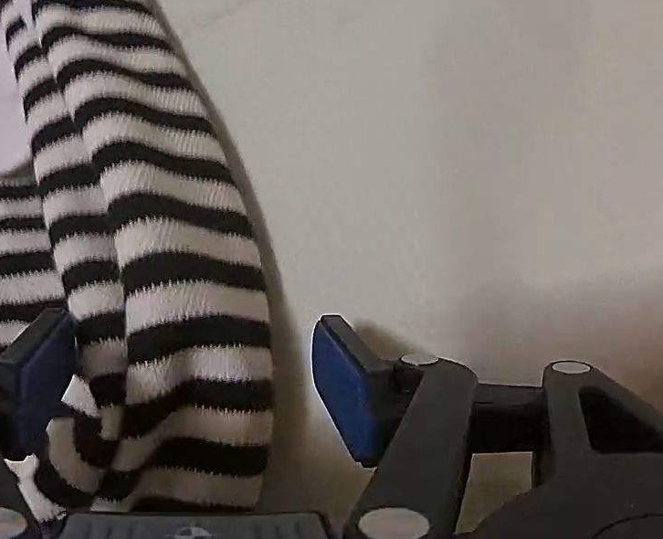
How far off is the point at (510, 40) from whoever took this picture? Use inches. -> 8.0 in
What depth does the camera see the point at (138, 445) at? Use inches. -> 6.6 in
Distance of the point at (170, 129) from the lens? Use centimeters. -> 19.8 cm
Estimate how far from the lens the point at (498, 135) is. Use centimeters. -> 20.1 cm
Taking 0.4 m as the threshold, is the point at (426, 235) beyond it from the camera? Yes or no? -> no
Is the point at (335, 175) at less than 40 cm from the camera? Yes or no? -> yes
